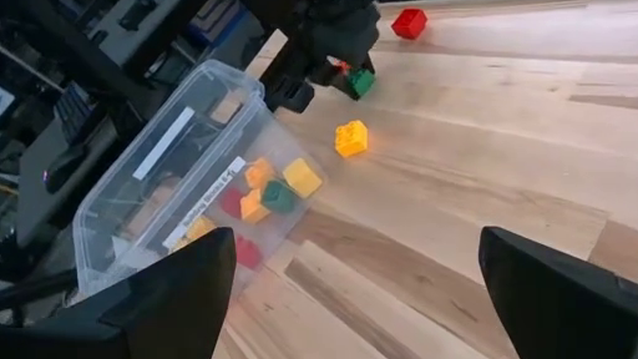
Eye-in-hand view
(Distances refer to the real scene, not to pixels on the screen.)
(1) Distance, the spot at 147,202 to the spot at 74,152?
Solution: about 477 mm
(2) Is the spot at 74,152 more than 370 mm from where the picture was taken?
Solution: yes
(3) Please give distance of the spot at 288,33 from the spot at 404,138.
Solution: about 165 mm
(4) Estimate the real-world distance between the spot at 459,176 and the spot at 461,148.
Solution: about 32 mm
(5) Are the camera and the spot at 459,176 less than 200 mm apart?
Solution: no
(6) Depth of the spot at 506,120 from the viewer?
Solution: about 374 mm
